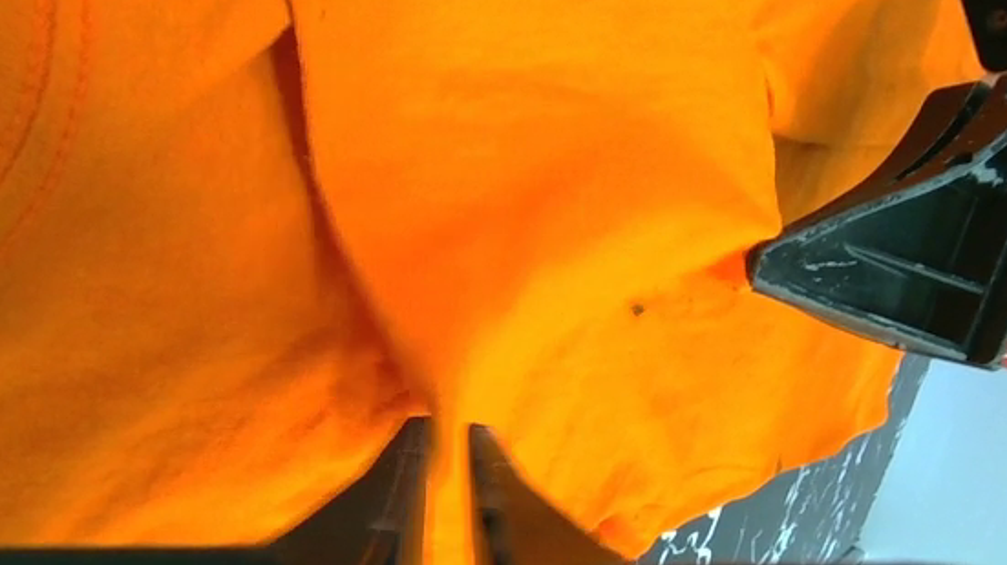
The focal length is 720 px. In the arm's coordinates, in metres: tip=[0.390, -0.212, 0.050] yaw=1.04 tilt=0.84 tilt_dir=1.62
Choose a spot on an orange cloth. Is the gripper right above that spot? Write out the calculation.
Orange cloth: at (170, 287)
Spot straight below the gripper: (369, 390)
Error right in the picture ≈ -0.040 m
Error up in the picture ≈ 0.035 m
Picture right, in the arm's axes = (cos(yaw), sin(yaw)) = (cos(1.04), sin(1.04)) = (0.506, 0.862)
Picture up, in the arm's axes = (-sin(yaw), cos(yaw)) = (-0.862, 0.506)
Move = error right × picture right + error up × picture up = -0.040 × (0.506, 0.862) + 0.035 × (-0.862, 0.506) = (-0.050, -0.017) m
Goal = tip + move = (0.390, -0.212) + (-0.050, -0.017) = (0.340, -0.229) m
Length of the move = √((-0.050)² + (-0.017)²) = 0.053 m
Lined up (within 0.02 m)? 0.053 ≥ 0.02, so no
